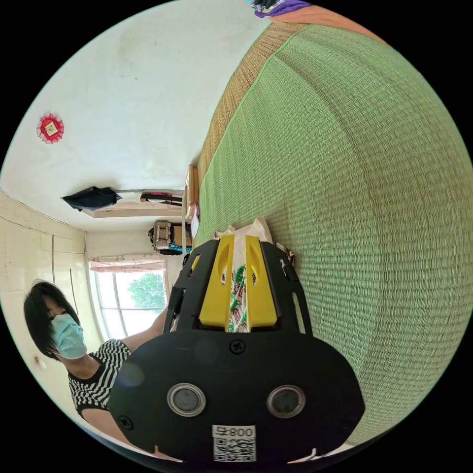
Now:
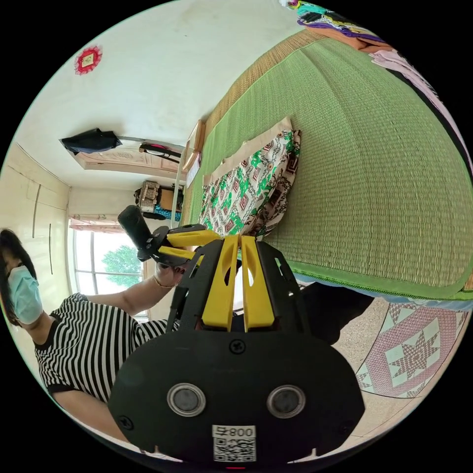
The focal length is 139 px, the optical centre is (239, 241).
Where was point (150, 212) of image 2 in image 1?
[166, 249]
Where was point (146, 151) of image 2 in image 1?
[147, 200]
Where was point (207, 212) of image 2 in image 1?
hidden
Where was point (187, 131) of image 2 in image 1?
[182, 177]
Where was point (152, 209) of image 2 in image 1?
[167, 247]
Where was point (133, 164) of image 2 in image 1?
[141, 209]
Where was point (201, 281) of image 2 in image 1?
on the gripper
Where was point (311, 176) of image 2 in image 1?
hidden
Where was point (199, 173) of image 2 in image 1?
[200, 230]
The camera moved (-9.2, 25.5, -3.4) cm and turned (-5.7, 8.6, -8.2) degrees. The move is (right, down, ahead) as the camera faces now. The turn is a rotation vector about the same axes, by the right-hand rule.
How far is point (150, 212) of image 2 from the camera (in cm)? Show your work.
Same point in image 1: (166, 249)
Lens distortion: too large to triangulate
Estimated depth ≈ 233.8 cm
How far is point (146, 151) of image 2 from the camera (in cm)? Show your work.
Same point in image 1: (147, 200)
Lens distortion: too large to triangulate
Estimated depth ≈ 109.8 cm
